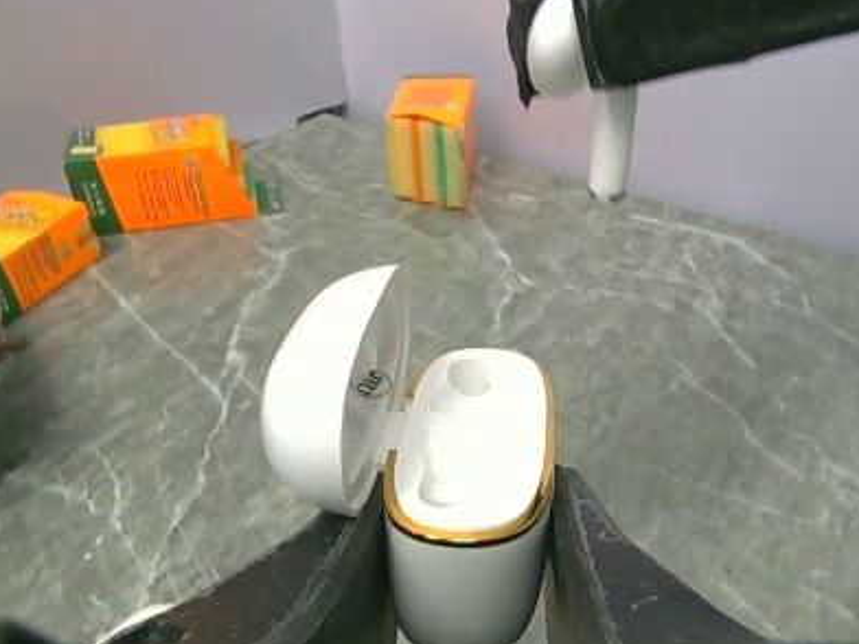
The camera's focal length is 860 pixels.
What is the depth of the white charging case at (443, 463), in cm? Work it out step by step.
Physical span ≈ 5.1 cm
Edge pixels: (313, 300), (540, 585)
Span in pixels = √((540 - 313)² + (585 - 300)²) = 364 px
Distance from the camera = focal length · physical span / span in pixels = 860 · 5.1 / 364 = 12.0 cm
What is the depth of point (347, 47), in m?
0.926
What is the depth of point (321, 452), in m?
0.105
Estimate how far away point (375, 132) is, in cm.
88.5
